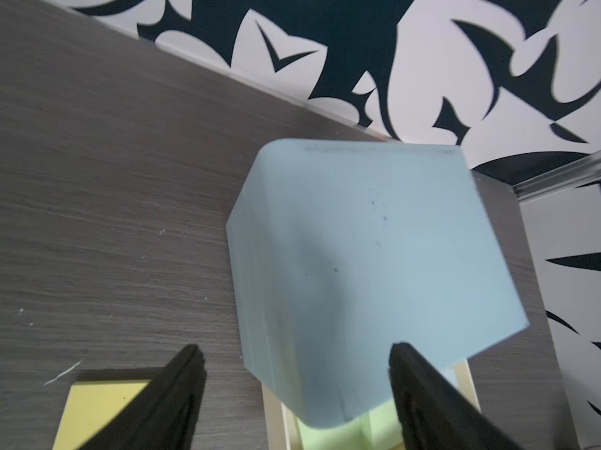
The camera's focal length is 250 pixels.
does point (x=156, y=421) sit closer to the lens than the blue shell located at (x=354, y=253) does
yes

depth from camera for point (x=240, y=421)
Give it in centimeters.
23.5 cm or so.

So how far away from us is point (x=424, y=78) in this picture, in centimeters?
Looks like 37.9 cm.

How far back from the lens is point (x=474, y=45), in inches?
The depth is 13.2 in.

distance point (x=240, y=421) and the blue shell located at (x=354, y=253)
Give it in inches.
They're about 8.0 in apart.

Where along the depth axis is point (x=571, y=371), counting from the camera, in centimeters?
Roughly 49.5 cm.

